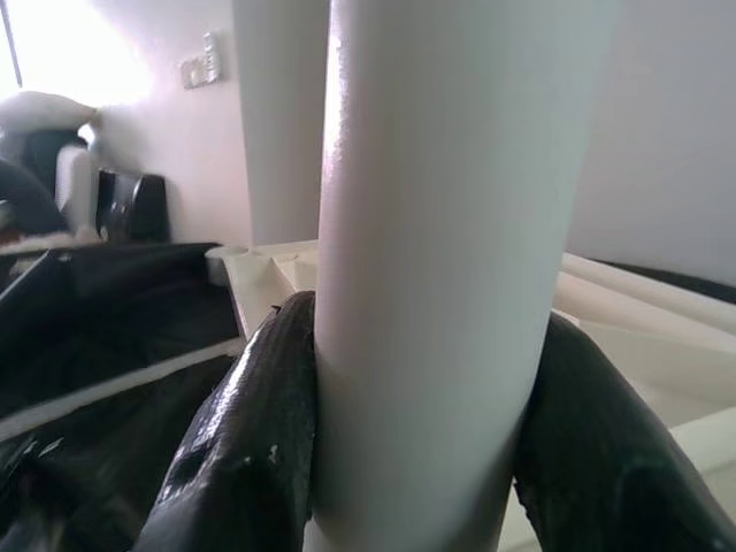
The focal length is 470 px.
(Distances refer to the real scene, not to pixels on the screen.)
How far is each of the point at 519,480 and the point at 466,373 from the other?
0.071 feet

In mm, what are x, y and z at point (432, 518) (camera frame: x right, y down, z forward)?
(10, 37, 68)

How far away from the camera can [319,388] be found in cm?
7.2

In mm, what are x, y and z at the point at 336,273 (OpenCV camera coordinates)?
(-5, 0, 66)

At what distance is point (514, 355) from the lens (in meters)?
0.064

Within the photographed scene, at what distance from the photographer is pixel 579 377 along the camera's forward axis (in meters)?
0.064

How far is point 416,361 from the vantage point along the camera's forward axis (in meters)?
0.062

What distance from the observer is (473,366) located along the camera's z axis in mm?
62

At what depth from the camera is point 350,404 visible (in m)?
0.067

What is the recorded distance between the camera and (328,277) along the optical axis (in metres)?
0.068

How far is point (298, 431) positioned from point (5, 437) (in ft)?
1.172

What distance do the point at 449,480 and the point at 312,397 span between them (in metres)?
0.023

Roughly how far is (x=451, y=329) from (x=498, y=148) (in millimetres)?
24

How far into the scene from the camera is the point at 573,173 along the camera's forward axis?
63mm

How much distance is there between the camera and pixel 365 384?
65mm

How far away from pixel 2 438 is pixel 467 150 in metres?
0.387

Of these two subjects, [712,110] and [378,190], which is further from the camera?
[712,110]

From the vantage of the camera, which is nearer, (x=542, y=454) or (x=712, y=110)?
(x=542, y=454)

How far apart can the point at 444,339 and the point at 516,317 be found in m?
0.011

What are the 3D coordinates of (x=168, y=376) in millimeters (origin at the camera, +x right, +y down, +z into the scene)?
(-167, 88, 385)

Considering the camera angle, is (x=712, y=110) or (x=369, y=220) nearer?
(x=369, y=220)
